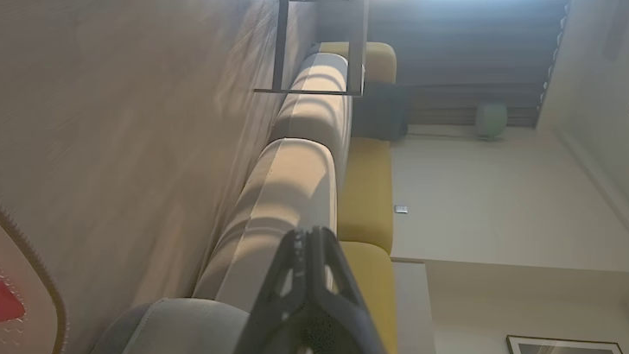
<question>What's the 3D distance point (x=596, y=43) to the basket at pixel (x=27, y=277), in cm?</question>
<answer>450.6 centimeters</answer>
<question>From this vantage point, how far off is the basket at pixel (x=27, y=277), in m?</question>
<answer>0.458 meters</answer>
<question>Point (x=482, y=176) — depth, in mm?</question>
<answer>3597 millimeters</answer>
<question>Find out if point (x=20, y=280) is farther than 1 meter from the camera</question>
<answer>no</answer>
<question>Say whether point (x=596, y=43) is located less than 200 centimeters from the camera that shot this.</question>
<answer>no</answer>
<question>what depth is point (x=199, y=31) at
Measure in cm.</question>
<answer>123.3 centimeters</answer>
